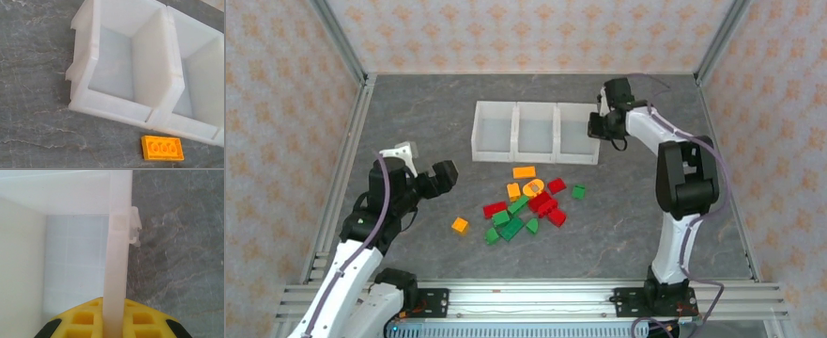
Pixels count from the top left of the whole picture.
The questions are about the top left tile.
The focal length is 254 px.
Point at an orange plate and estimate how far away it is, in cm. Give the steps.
Position in the image: (162, 147)
Edge pixels: (162, 160), (162, 136)
Size in the image = 160 - 136 = 24 px
Physical size ≈ 3.3 cm
Distance from the camera = focal length · physical size / size in the image = 254 · 3.3 / 24 = 34.9 cm
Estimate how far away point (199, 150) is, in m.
0.397
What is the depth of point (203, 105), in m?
0.397
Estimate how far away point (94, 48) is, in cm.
26.5
